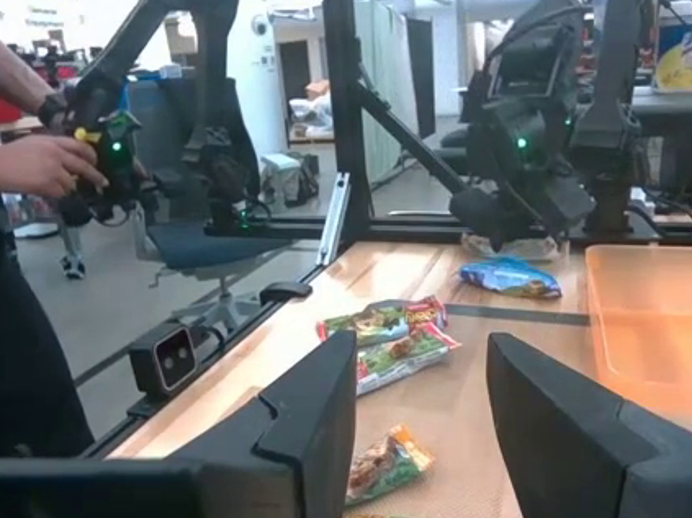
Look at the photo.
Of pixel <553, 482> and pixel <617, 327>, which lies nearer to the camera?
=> Out of pixel <553, 482> and pixel <617, 327>, closest to the camera is pixel <553, 482>.
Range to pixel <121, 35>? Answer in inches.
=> Looking through the camera, pixel <121, 35> is about 28.3in away.
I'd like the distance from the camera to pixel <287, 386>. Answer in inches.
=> Along the camera's viewing axis, pixel <287, 386> is 3.1in out.
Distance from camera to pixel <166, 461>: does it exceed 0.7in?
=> yes
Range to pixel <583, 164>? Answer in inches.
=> Seen from the camera, pixel <583, 164> lies at a depth of 25.9in.
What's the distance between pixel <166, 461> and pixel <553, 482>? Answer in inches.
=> The vector from pixel <166, 461> to pixel <553, 482> has a length of 2.3in.
